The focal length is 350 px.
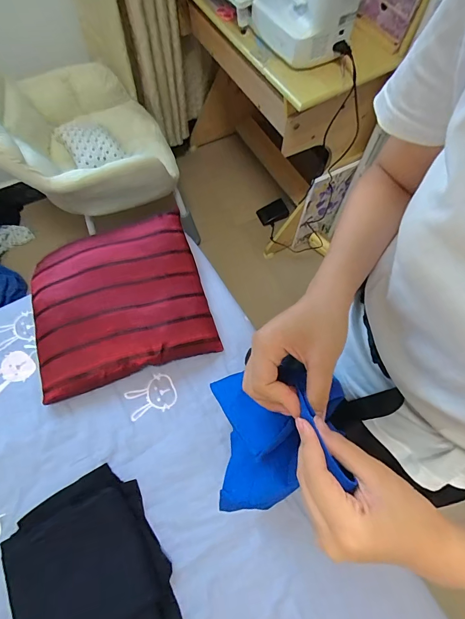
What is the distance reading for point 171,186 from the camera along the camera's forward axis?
1.19 metres

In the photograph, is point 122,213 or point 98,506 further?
point 122,213

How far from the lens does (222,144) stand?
73.66 inches

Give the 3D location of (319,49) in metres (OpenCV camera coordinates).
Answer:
(0.216, -0.647, 0.862)

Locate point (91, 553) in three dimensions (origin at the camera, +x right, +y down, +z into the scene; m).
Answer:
(-0.270, 0.467, 0.663)

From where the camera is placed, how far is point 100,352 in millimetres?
817

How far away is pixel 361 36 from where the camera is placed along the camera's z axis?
1.01 metres

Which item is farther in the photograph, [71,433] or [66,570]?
[71,433]

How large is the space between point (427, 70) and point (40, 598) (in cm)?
90.2

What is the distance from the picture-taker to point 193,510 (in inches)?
29.35

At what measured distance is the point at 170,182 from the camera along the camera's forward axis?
1.17m

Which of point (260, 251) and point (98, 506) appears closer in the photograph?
point (98, 506)

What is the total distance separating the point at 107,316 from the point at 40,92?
31.38 inches

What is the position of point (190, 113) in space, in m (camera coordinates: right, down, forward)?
(-0.209, -0.974, 1.721)

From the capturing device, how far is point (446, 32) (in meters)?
0.22

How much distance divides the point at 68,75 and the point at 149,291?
2.596 ft

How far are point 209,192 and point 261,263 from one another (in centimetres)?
75.8

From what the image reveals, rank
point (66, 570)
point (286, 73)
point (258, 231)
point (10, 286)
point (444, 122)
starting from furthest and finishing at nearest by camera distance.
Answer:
point (258, 231) > point (10, 286) > point (286, 73) > point (66, 570) > point (444, 122)

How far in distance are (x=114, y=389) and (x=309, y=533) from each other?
21.03 inches

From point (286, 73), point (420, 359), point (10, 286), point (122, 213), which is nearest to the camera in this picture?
point (420, 359)

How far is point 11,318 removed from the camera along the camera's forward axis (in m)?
0.90

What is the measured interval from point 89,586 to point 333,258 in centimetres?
73.5

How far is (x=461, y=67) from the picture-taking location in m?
0.22
